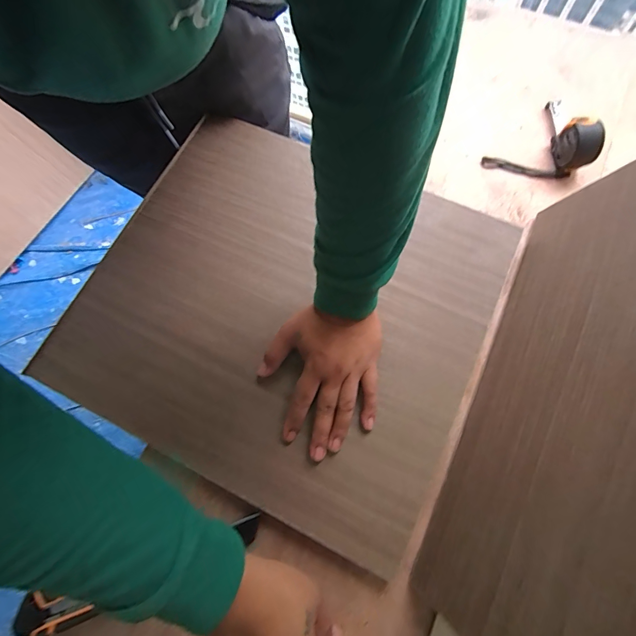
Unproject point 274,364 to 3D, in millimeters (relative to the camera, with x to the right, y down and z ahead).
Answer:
(-48, 52, 393)

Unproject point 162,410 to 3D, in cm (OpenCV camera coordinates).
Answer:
(-17.2, 10.2, 39.5)

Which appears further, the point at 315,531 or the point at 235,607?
the point at 315,531

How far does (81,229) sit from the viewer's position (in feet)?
3.868

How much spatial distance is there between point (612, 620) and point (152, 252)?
0.528m

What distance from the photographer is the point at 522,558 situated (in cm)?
26.7

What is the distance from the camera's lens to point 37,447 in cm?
22.0

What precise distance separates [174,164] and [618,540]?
58.7 cm

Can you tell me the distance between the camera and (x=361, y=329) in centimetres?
38.2

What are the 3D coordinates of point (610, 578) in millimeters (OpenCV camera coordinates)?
(175, 156, 213)

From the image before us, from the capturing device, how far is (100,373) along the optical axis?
1.330 feet

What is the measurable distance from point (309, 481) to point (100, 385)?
255 millimetres

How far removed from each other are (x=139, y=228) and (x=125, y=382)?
0.202 meters

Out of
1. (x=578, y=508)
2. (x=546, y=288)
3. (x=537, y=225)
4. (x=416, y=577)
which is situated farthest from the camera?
(x=537, y=225)

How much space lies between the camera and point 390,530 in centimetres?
35.7

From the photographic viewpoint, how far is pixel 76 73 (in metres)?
0.287

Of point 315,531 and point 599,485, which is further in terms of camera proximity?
point 315,531

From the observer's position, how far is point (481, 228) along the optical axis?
45.1 centimetres

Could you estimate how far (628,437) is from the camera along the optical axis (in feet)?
0.797

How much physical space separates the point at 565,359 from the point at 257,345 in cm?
30.9

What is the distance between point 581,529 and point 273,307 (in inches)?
13.35

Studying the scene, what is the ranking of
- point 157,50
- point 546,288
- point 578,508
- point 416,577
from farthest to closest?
1. point 546,288
2. point 416,577
3. point 157,50
4. point 578,508

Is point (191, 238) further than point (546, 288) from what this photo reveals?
Yes
